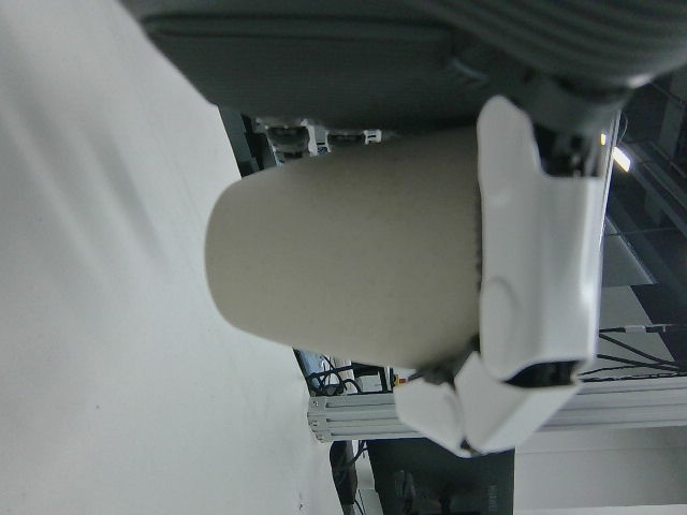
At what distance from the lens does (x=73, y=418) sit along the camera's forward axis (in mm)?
241

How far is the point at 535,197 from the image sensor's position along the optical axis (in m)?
0.074

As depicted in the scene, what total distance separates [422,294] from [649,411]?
61.6 centimetres

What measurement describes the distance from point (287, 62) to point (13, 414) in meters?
0.207

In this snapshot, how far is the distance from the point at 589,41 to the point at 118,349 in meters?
0.284

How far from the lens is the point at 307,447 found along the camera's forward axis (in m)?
0.666

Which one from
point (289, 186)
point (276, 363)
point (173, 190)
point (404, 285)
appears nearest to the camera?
point (404, 285)

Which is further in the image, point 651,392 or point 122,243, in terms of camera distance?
point 651,392

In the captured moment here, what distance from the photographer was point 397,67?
0.251ft

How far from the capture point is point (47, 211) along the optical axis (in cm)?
23.6

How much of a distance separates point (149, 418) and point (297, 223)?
240 millimetres

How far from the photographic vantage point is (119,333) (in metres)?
0.284

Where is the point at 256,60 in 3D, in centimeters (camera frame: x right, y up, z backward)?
(-1.4, 3.0, -7.7)

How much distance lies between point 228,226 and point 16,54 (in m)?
0.171

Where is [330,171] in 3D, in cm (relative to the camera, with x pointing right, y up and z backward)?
(-0.4, 2.1, -12.1)

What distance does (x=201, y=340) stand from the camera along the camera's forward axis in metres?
0.385

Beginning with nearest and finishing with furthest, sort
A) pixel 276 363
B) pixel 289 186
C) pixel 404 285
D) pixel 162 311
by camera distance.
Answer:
1. pixel 404 285
2. pixel 289 186
3. pixel 162 311
4. pixel 276 363

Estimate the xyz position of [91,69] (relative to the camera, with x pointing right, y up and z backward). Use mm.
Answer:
(-143, 105, -280)

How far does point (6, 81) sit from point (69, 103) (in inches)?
1.60

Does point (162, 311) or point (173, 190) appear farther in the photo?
point (173, 190)

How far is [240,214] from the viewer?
134 millimetres

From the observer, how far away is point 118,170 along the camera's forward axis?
0.975 feet

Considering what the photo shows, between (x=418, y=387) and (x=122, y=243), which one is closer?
(x=418, y=387)
